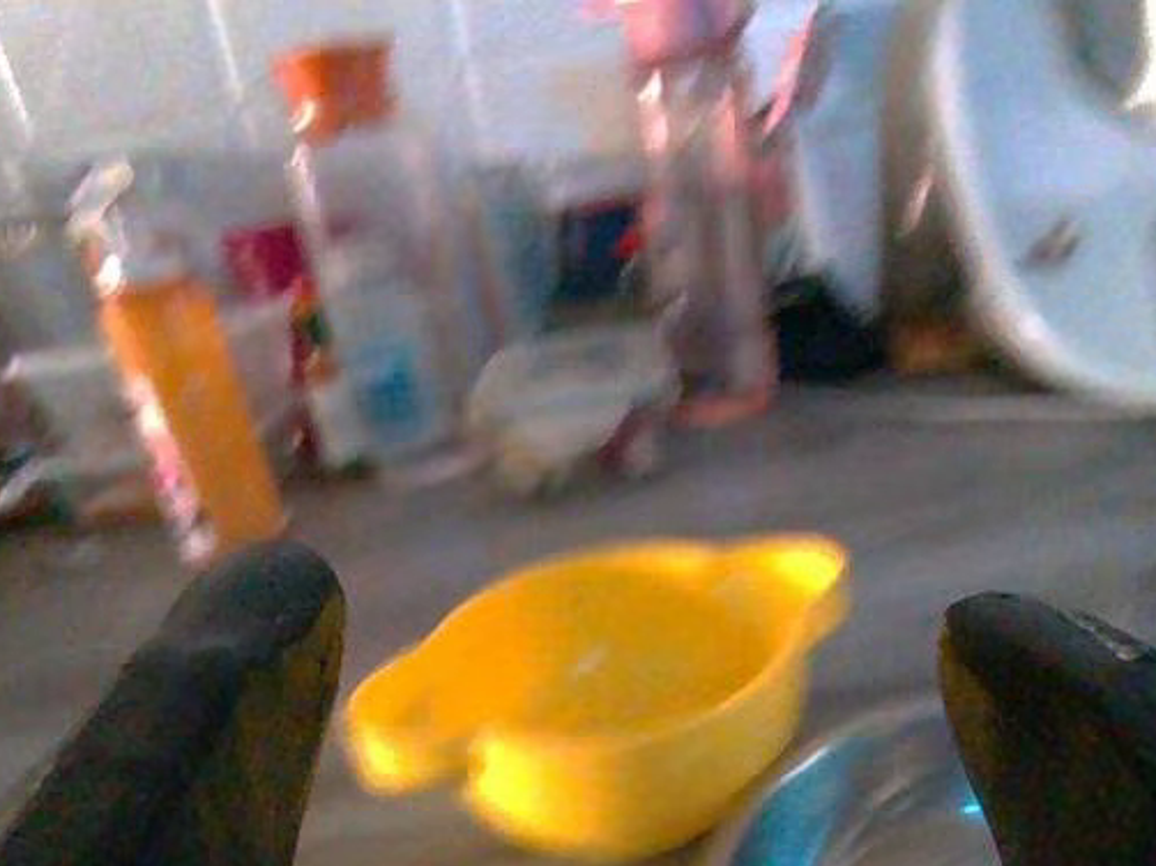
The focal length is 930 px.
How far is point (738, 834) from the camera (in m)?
0.21
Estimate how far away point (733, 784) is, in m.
0.22
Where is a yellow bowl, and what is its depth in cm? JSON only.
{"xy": [611, 692], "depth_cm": 28.0}
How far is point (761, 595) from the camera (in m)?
0.27
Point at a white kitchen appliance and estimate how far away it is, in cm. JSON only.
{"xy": [1108, 155], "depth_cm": 46.4}
